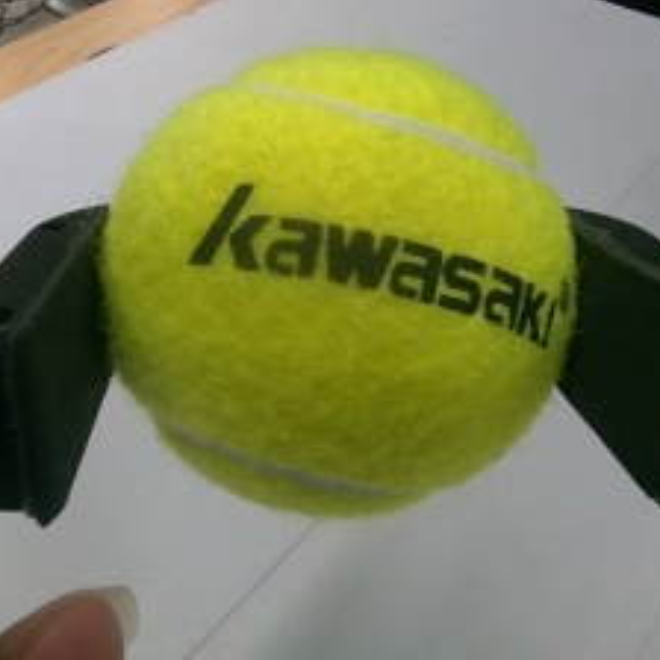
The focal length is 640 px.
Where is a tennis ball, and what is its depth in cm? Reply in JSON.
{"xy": [337, 248], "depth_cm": 6.1}
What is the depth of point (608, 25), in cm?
41.1
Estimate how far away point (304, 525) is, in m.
0.205
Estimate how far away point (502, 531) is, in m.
0.203
